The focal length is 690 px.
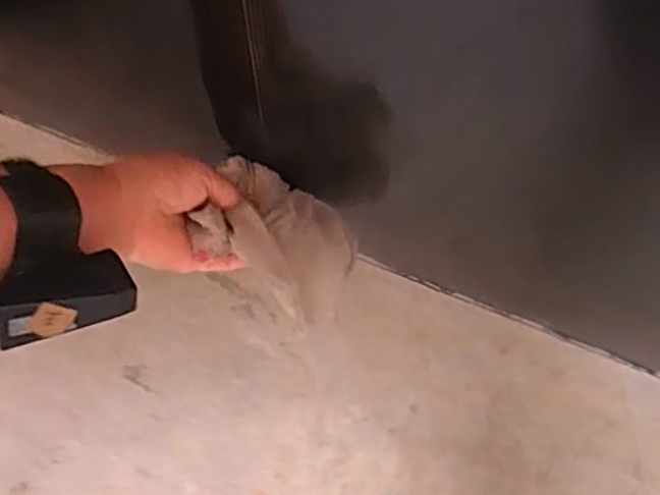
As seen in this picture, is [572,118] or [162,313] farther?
[572,118]

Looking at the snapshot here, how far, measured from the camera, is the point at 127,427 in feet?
1.966

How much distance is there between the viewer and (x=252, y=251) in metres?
0.466

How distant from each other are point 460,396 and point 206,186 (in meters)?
0.310

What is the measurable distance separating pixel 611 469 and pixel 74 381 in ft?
1.540

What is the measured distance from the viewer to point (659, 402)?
0.605m

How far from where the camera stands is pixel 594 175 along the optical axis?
716 millimetres

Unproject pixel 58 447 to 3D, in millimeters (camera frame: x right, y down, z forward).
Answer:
(-232, 171, 595)

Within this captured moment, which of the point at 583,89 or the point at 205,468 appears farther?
the point at 583,89

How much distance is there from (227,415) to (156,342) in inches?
3.56

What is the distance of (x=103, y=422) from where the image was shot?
60.1 centimetres

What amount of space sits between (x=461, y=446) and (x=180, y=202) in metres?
0.336

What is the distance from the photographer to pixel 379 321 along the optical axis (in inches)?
24.52

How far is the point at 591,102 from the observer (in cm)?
68.9

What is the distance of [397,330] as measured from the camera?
2.047 feet

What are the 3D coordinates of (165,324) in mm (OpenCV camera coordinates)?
(-147, 69, 620)

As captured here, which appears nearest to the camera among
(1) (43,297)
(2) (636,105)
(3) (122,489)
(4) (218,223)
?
(1) (43,297)

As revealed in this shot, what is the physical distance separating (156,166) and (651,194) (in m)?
0.527

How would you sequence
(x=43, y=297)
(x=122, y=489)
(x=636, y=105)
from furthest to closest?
(x=636, y=105) > (x=122, y=489) > (x=43, y=297)

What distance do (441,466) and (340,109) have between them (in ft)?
1.050

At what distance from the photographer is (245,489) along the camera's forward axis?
0.588 m

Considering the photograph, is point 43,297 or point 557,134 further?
point 557,134

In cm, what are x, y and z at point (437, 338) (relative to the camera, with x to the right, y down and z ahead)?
(9.7, 8.2, 62.6)
